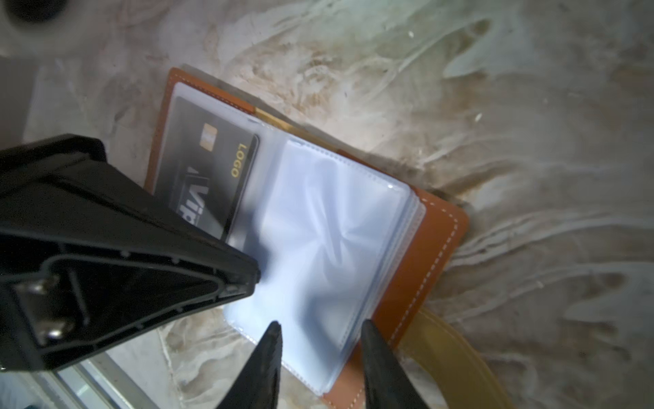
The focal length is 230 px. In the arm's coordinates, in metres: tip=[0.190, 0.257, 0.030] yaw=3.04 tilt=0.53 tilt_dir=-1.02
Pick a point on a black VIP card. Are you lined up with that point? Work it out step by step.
Black VIP card: at (209, 149)
Going straight down, the gripper lands at: (328, 326)
Offset right in the image: about -0.063 m
Offset up in the image: about 0.075 m
Image right, in the arm's axes = (cos(yaw), sin(yaw)) = (cos(3.04), sin(3.04)) = (-0.995, 0.101)
Image up, in the arm's axes = (-sin(yaw), cos(yaw)) = (-0.101, -0.995)
Move = offset right * image right + offset up * image up = -0.063 * (-0.995, 0.101) + 0.075 * (-0.101, -0.995) = (0.055, -0.081) m
New position = tip + move = (0.190, 0.257) + (0.055, -0.081) = (0.245, 0.176) m
Length of the move = sqrt(0.055^2 + (-0.081)^2) = 0.098 m
Lined up (within 0.02 m)? 0.098 >= 0.02, so no
